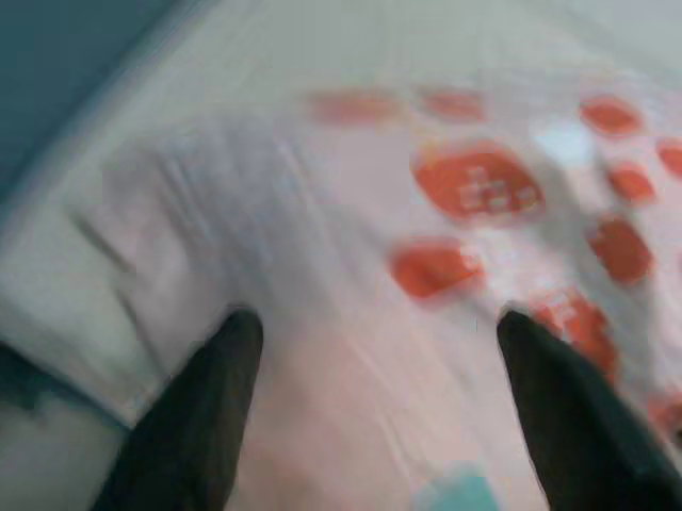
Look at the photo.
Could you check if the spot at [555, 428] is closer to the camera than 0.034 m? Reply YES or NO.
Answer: NO
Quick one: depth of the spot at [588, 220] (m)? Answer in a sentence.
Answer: The range from the camera to the spot at [588, 220] is 0.280 m.
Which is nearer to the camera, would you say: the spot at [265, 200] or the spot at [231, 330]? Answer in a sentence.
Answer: Between the spot at [265, 200] and the spot at [231, 330], the lens is nearest to the spot at [231, 330].
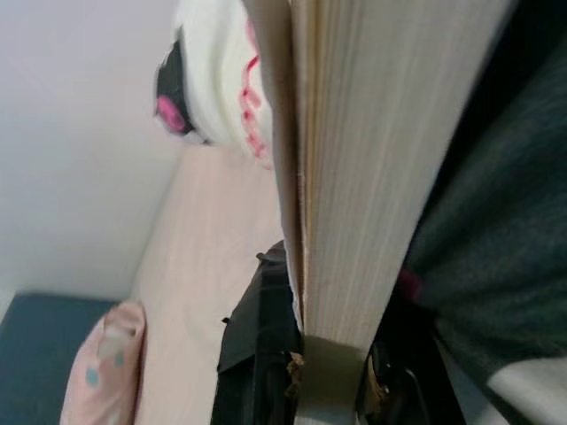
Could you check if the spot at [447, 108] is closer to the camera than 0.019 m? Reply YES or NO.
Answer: NO
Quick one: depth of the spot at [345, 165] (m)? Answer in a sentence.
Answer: The range from the camera to the spot at [345, 165] is 0.052 m.
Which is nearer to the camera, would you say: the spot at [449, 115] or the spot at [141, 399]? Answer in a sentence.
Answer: Between the spot at [449, 115] and the spot at [141, 399], the lens is nearest to the spot at [449, 115].
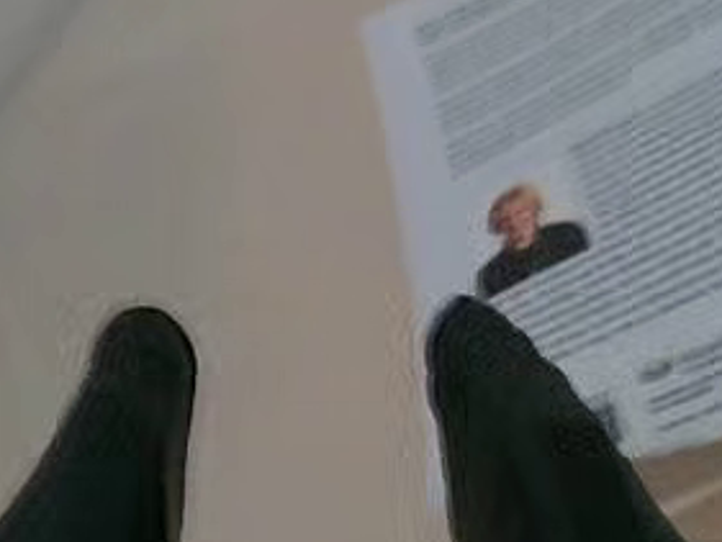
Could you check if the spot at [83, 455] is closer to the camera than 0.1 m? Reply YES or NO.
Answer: YES
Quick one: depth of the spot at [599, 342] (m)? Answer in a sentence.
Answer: The range from the camera to the spot at [599, 342] is 0.242 m.
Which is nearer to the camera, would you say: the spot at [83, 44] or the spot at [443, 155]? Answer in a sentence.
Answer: Between the spot at [83, 44] and the spot at [443, 155], the lens is nearest to the spot at [443, 155].
